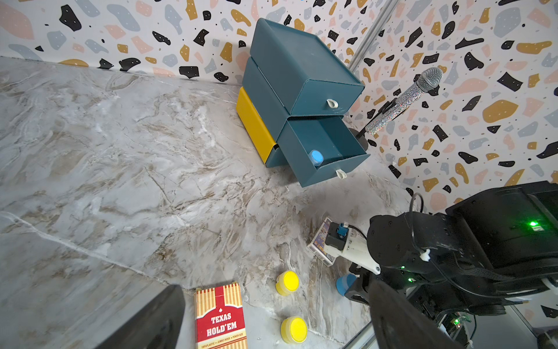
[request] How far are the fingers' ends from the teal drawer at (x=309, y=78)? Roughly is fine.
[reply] 33 centimeters
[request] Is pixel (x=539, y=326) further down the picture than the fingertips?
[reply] yes
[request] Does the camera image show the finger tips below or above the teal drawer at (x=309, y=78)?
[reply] below
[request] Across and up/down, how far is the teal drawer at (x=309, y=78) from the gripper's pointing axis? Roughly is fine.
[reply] 6 centimeters right / 8 centimeters up
